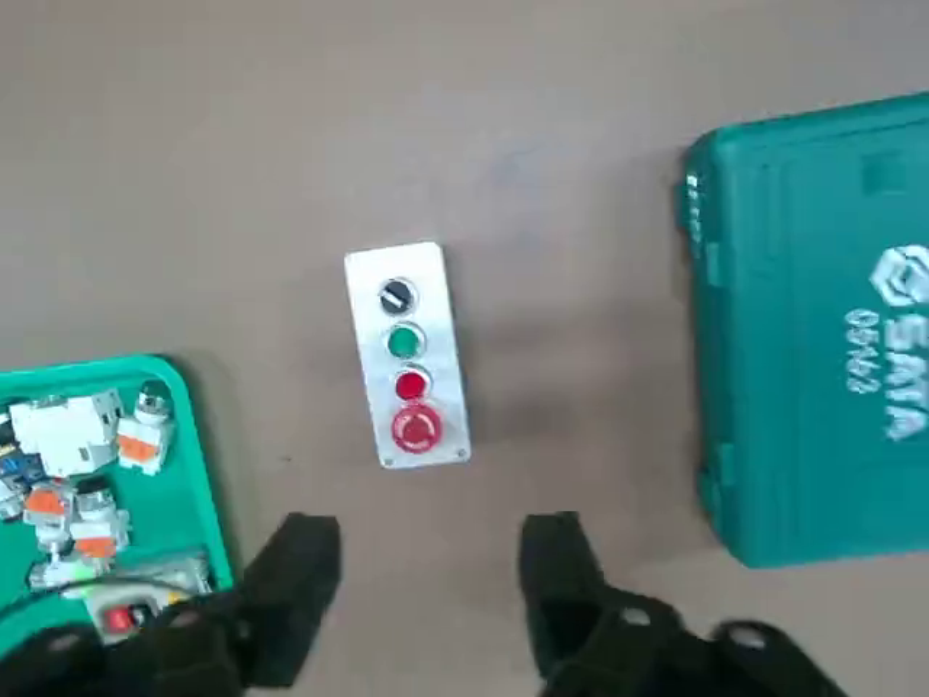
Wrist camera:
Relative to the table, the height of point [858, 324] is 3 in.
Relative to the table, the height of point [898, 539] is 3 in.
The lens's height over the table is 19 in.
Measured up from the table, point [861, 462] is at 3 in.
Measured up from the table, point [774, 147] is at 3 in.
